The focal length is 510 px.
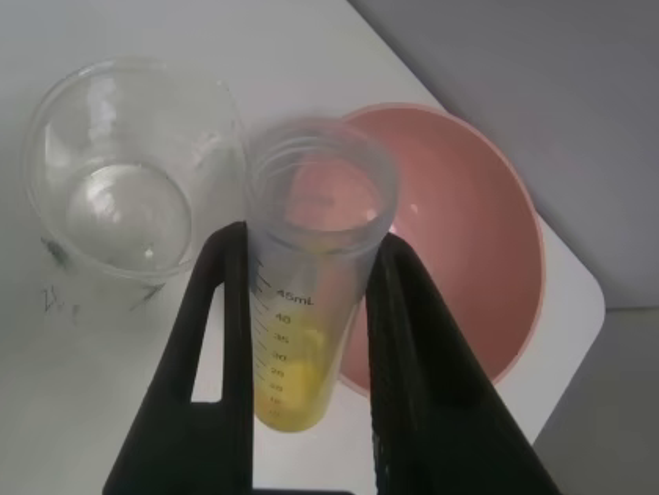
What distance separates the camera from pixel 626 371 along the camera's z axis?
405 mm

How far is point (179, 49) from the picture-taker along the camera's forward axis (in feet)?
0.969

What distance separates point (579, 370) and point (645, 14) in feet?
0.827

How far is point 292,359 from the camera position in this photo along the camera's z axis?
0.436 ft

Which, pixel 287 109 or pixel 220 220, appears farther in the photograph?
pixel 287 109

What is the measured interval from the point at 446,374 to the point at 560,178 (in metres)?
0.308

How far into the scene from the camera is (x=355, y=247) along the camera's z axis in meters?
0.105

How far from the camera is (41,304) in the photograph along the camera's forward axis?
24.3cm

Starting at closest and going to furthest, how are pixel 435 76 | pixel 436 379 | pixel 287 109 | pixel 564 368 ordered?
pixel 436 379 < pixel 287 109 < pixel 435 76 < pixel 564 368

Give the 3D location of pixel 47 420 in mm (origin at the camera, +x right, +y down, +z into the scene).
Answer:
(-141, 87, 236)

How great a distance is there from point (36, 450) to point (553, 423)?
0.341 metres

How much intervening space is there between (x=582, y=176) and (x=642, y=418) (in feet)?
0.575

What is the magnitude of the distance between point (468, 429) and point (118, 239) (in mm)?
228

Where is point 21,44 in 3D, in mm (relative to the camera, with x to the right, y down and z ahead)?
(-166, -110, 258)

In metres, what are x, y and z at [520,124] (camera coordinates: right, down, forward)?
(0.120, -0.078, 0.347)

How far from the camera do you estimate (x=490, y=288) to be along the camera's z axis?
29.8 centimetres

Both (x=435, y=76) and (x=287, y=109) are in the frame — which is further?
(x=435, y=76)

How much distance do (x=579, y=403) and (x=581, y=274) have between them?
0.095 m

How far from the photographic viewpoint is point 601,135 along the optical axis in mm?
318

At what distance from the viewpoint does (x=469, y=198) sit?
30.4 centimetres

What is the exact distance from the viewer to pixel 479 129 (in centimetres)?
36.8

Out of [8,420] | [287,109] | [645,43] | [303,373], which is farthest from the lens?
[287,109]

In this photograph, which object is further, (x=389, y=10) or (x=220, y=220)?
(x=389, y=10)
